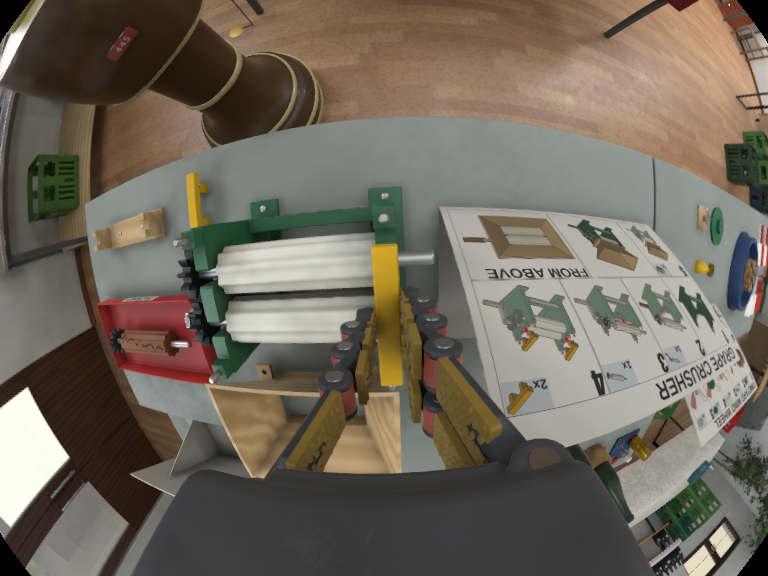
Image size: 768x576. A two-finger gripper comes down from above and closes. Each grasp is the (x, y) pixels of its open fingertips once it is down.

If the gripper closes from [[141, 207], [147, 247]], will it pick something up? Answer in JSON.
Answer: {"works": true}

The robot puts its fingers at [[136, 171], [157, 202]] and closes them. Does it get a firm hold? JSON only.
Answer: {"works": false, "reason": "finger_hits_object"}

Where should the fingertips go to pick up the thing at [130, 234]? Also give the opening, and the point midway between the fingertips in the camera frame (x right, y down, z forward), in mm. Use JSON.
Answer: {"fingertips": [[131, 211], [136, 249]], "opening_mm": 73, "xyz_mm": [-472, -108, 358]}

